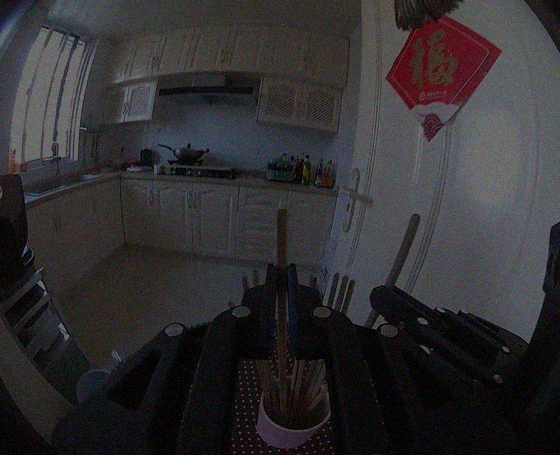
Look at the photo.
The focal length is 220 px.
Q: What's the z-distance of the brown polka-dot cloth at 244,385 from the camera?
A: ~26.3 centimeters
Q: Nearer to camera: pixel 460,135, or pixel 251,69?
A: pixel 460,135
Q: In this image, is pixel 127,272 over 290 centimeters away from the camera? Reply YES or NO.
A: NO
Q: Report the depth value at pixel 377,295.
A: ~13.3 centimeters
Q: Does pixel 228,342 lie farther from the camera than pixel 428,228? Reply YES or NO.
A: NO
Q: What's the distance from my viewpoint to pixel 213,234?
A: ~179.8 centimeters
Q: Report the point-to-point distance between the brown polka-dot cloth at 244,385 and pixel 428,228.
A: ~49.5 centimeters
